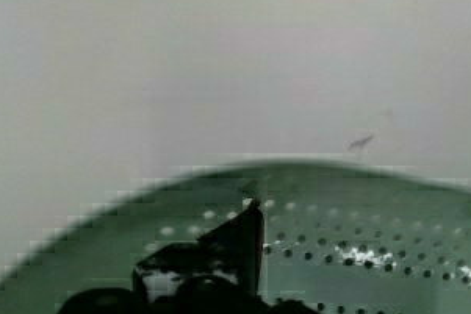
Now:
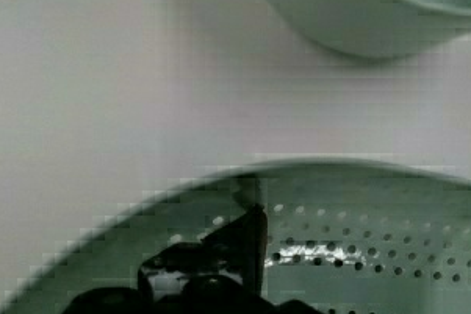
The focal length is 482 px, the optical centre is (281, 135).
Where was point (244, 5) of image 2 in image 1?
hidden
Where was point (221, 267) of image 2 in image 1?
on the gripper
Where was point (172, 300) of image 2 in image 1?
on the gripper
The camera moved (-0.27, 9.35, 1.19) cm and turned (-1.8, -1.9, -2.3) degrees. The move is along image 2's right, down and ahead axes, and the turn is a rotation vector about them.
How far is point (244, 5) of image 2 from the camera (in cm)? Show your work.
In image 1: hidden, so can't triangulate
Depth by eye ≈ 20.1 cm
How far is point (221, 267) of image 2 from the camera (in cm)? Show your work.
In image 1: it moves with the camera, so can't triangulate
Depth by eye ≈ 11.4 cm
